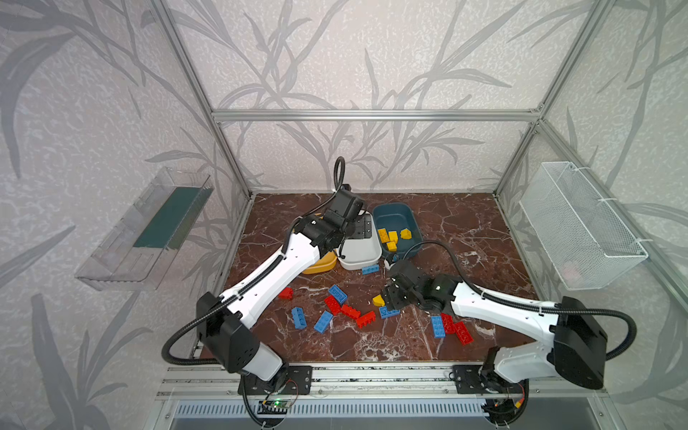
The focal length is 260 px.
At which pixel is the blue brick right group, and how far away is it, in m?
(438, 325), 0.839 m
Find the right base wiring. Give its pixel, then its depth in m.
(507, 409), 0.717 m
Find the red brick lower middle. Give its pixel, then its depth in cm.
(365, 320), 83.9 cm
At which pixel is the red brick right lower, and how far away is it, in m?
(464, 336), 0.813 m
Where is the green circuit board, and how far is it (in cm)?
(279, 406), 71.2 cm
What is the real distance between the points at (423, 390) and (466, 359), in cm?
16.0
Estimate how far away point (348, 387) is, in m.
0.74
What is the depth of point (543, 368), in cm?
50.4
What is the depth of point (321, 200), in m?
1.21
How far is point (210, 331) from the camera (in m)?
0.46
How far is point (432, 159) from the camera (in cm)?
114.6
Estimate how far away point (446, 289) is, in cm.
57.0
